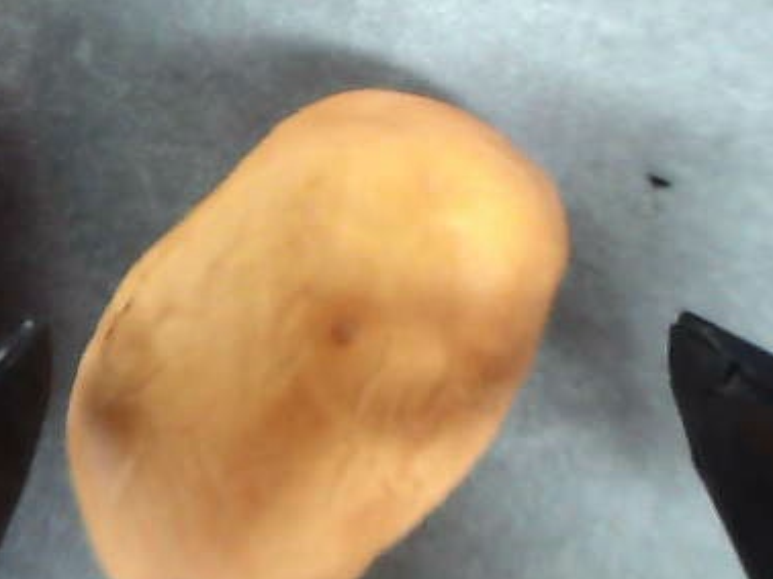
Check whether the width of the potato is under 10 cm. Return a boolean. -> True
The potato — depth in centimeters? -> 12.4 cm
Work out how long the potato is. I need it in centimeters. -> 8.9 cm
